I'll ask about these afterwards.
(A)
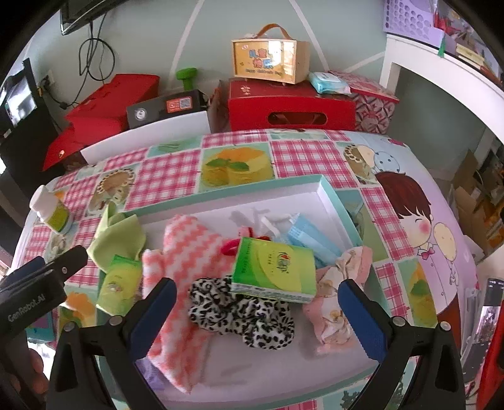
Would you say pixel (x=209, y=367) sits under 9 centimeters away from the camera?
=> Nope
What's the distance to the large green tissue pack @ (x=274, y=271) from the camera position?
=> The camera is separated from the large green tissue pack @ (x=274, y=271) by 13.8 centimeters.
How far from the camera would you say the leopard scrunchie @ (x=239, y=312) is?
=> The leopard scrunchie @ (x=239, y=312) has a depth from the camera of 15.0 centimeters.
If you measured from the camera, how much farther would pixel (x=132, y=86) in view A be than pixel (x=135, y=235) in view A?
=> Behind pixel (x=135, y=235) in view A, at a greater camera distance, sits pixel (x=132, y=86) in view A, by 19.8 centimeters.
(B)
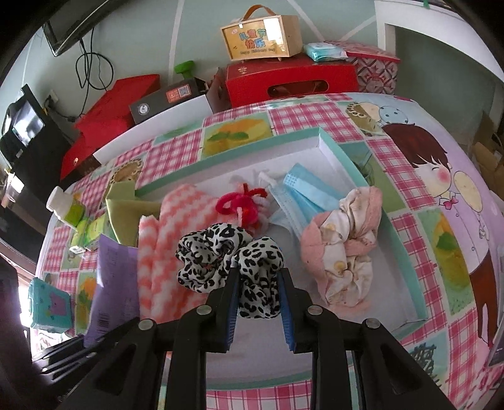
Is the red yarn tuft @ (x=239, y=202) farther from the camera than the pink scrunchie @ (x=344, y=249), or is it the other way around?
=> Given the red yarn tuft @ (x=239, y=202) and the pink scrunchie @ (x=344, y=249), the farther one from the lens is the red yarn tuft.
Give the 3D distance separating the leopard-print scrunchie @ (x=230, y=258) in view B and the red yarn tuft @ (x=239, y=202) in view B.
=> Measured point to point, the leopard-print scrunchie @ (x=230, y=258) in view B and the red yarn tuft @ (x=239, y=202) in view B are 6.3 centimeters apart.
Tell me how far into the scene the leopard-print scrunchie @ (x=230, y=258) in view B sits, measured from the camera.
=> Relative to the camera, the leopard-print scrunchie @ (x=230, y=258) in view B sits at a depth of 12.4 centimeters.
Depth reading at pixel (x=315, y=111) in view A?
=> Seen from the camera, pixel (x=315, y=111) in view A lies at a depth of 40.6 centimeters.
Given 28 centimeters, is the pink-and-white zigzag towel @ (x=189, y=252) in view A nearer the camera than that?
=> Yep
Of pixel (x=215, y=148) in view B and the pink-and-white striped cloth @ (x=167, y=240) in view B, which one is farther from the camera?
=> Of the pink-and-white striped cloth @ (x=167, y=240) in view B and pixel (x=215, y=148) in view B, the more remote from the camera is pixel (x=215, y=148) in view B.
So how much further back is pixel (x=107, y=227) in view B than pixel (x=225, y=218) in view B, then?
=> The extra depth of pixel (x=107, y=227) in view B over pixel (x=225, y=218) in view B is 5.3 centimeters.
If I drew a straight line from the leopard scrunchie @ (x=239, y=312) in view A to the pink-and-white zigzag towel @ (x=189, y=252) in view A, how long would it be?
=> Straight-line distance, the leopard scrunchie @ (x=239, y=312) in view A to the pink-and-white zigzag towel @ (x=189, y=252) in view A: 7.3 centimeters.
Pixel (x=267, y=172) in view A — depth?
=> The range from the camera to pixel (x=267, y=172) in view A is 28.4 centimeters.
